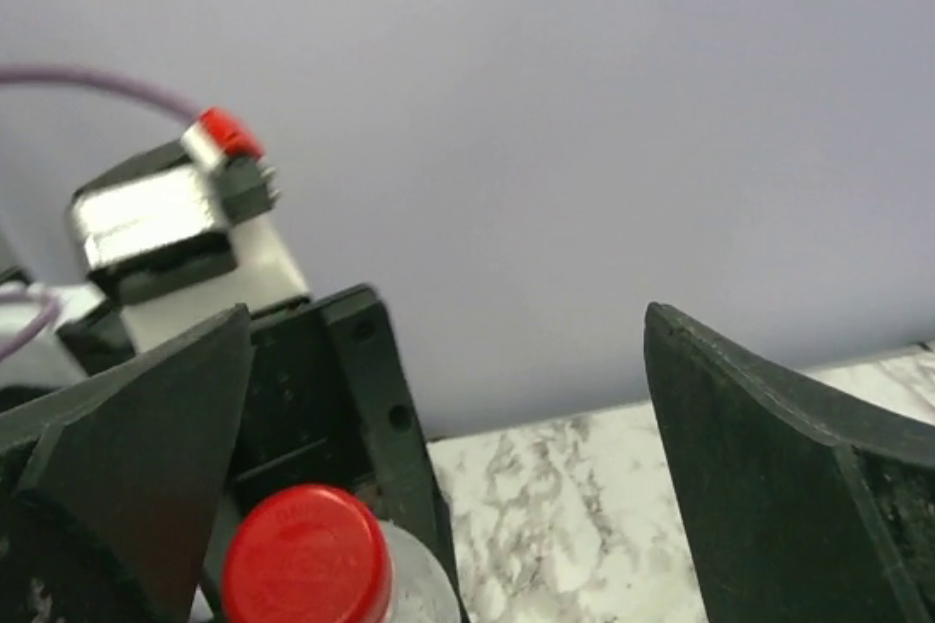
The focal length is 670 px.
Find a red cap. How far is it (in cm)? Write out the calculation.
Position in the image: (309, 560)
Opposite edges: (225, 561), (389, 561)
Size in the image = 389 - 225 = 164 px
Real size: about 3.2 cm
Distance = focal length * real size / size in the image = 670 * 3.2 / 164 = 13.1 cm
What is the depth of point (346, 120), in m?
0.65
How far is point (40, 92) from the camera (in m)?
0.64
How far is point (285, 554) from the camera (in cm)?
13.0
